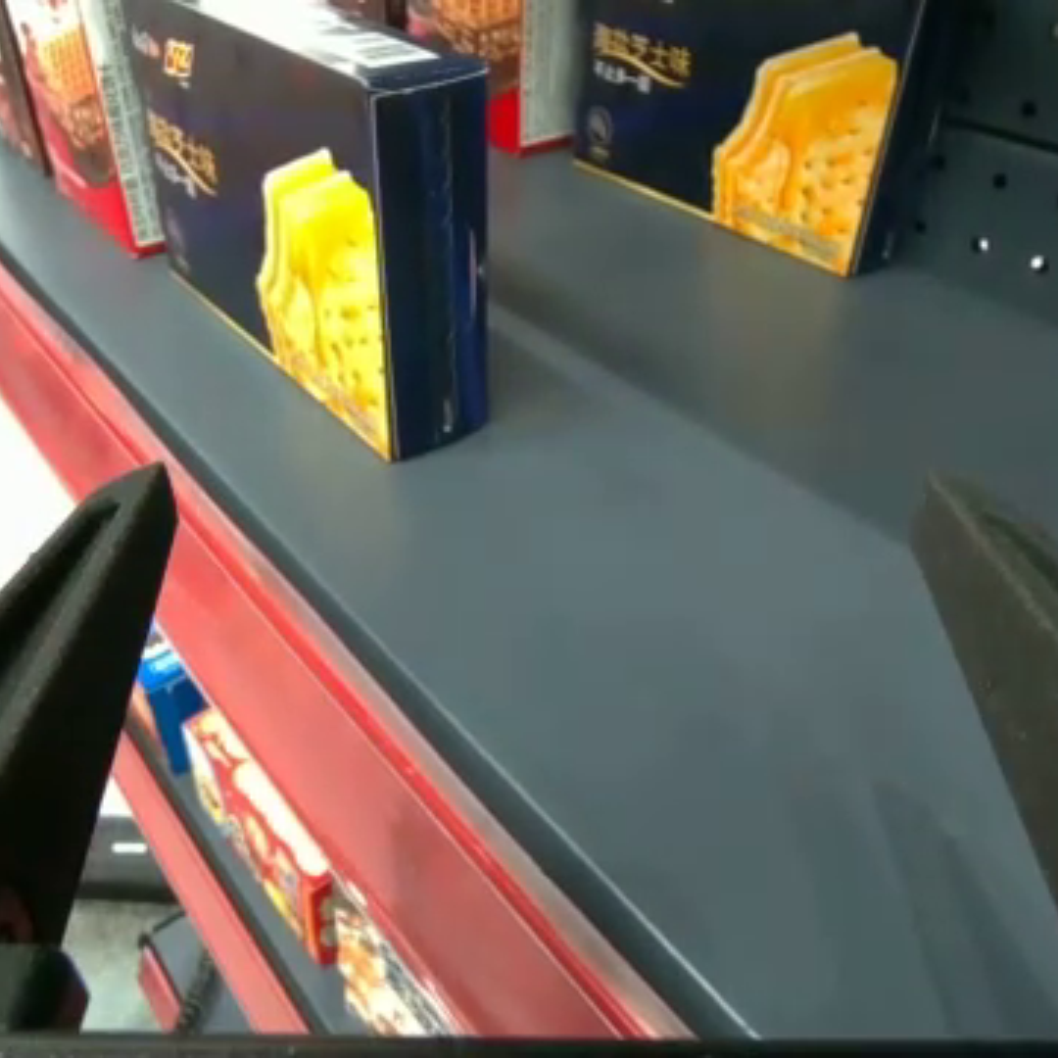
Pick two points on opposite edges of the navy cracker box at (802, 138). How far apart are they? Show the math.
Physical size ≈ 16.2 cm
Opposite edges: (577, 138), (927, 138)
Apparent size = 927 - 577 = 350 px
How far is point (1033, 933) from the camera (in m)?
0.186
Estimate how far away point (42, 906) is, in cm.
8.3
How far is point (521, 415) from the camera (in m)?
0.315
